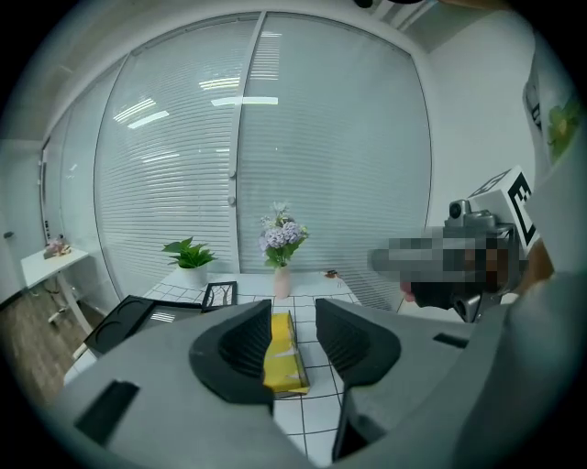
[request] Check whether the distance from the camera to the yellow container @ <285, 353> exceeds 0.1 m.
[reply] yes
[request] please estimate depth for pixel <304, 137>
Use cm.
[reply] 52 cm
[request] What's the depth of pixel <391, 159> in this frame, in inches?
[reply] 23 in
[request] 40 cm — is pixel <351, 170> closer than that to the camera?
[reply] no
